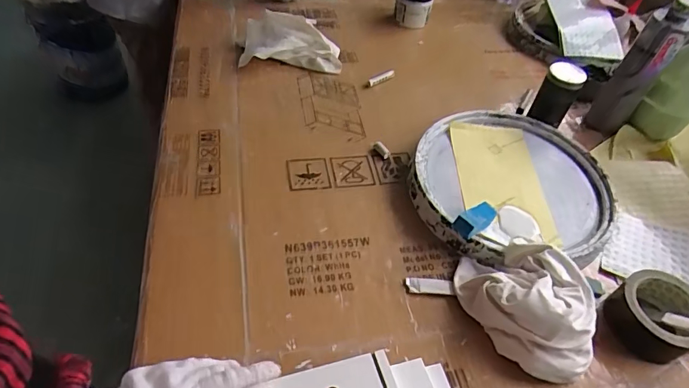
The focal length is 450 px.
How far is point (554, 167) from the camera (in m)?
0.651
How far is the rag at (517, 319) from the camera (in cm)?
53.0
